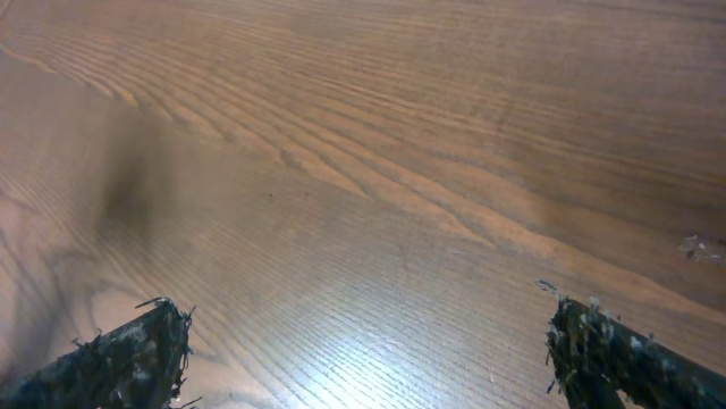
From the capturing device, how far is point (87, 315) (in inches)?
15.81

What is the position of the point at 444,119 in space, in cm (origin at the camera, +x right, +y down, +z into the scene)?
(6.8, -6.6, 29.5)

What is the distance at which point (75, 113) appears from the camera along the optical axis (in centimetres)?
50.7

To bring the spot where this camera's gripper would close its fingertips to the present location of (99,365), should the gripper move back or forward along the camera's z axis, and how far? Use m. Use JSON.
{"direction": "back", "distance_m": 0.026}

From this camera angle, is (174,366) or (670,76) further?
(670,76)

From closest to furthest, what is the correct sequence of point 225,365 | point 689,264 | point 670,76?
point 689,264, point 670,76, point 225,365

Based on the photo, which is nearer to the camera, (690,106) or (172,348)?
(172,348)

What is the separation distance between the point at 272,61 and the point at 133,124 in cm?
20.5

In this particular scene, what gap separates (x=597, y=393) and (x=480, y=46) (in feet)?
0.93

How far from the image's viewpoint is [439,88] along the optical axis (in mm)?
304

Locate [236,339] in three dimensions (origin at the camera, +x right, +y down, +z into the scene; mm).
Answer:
(-108, 119, 321)

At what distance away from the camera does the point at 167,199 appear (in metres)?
0.40

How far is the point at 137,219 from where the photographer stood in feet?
1.33

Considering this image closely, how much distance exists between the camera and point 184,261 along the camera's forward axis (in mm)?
365

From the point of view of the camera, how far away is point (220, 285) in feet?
1.12

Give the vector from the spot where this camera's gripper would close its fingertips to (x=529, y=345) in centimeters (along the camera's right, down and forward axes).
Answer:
(10.9, 5.7, 14.1)

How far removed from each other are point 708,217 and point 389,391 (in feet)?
0.75

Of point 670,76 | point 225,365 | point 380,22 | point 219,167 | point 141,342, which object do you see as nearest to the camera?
point 141,342

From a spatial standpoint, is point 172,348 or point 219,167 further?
point 219,167

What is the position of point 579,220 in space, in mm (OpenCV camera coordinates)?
(145, 12, 242)

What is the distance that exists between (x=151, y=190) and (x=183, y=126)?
0.260 feet

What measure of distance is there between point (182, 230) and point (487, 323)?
0.30 metres

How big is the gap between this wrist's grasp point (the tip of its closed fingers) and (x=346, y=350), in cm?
20.2

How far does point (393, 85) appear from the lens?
321 millimetres

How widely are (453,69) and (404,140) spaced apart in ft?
0.23

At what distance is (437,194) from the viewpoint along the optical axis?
283 mm

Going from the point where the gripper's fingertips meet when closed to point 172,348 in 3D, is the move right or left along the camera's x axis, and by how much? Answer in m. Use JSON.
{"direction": "left", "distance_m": 0.046}
